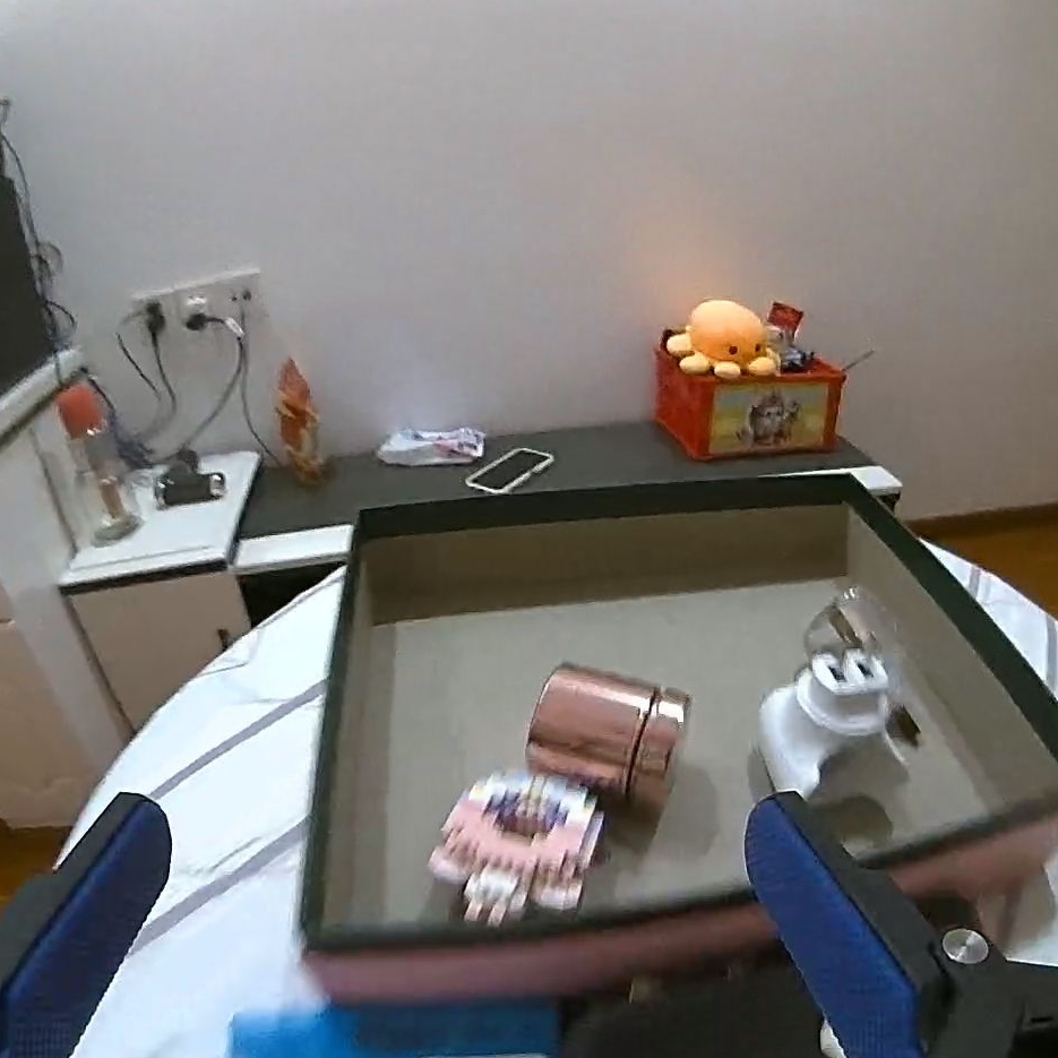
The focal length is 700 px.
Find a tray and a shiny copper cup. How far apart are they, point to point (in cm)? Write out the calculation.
Tray: at (691, 585), depth ≈ 35.9 cm
Shiny copper cup: at (610, 733), depth ≈ 23.1 cm
Offset across the image ≈ 9.1 cm
Depth offset = 35.9 - 23.1 = 12.8 cm
Distance = √(offset across the image² + depth offset²) = √(9.1² + 12.8²) = 15.7 cm
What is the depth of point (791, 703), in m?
0.240
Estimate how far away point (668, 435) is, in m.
1.281
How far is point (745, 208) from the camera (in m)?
1.121
